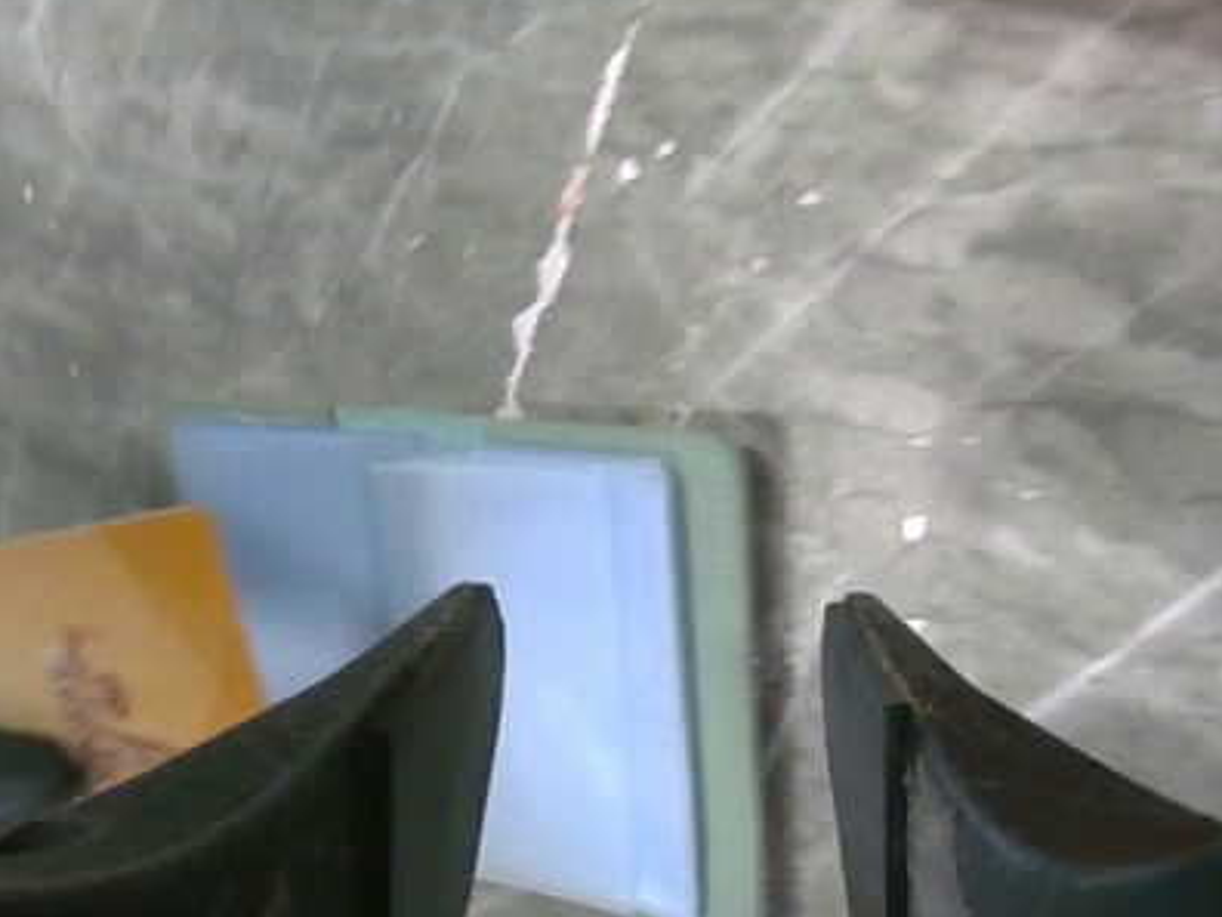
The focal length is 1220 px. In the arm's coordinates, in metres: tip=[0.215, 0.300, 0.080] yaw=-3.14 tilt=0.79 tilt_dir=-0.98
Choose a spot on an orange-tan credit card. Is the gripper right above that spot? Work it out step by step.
Orange-tan credit card: pixel (91, 637)
Spot straight below the gripper: (891, 477)
Error right in the picture ≈ -0.114 m
Error up in the picture ≈ -0.026 m
Picture right, in the arm's axes = (cos(yaw), sin(yaw)) = (cos(-3.14), sin(-3.14)) = (-1.000, -0.002)
Picture up, in the arm's axes = (-sin(yaw), cos(yaw)) = (0.002, -1.000)
Move = error right * picture right + error up * picture up = -0.114 * (-1.000, -0.002) + (-0.026) * (0.002, -1.000) = (0.114, 0.026) m
New position = tip + move = (0.215, 0.300) + (0.114, 0.026) = (0.329, 0.326) m
Distance to move = sqrt(0.114^2 + 0.026^2) = 0.117 m
Lined up (within 0.02 m)? 0.117 >= 0.02, so no
